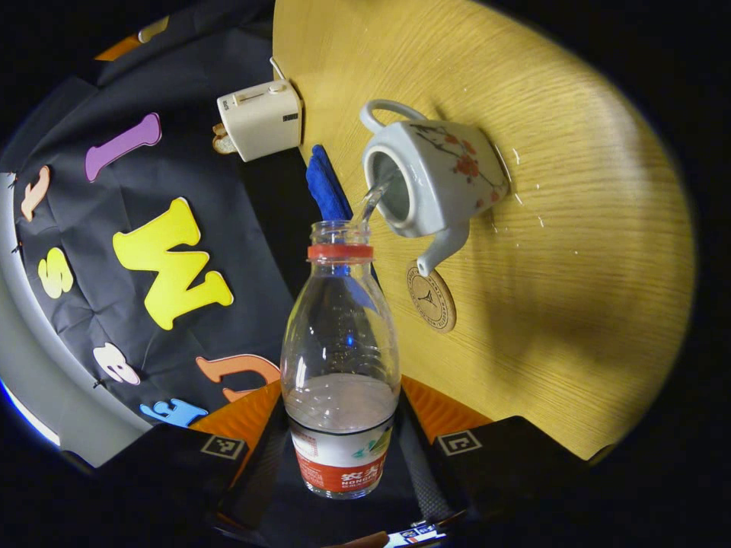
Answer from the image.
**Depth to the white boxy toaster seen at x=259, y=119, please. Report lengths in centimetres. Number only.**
31.5

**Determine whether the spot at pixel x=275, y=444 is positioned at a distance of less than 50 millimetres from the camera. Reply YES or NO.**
NO

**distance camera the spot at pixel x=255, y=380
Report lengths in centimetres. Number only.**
64.2

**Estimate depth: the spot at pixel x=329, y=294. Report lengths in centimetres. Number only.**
10.0

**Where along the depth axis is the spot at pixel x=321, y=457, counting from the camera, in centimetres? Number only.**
8.5

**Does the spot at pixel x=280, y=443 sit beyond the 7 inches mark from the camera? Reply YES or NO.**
NO

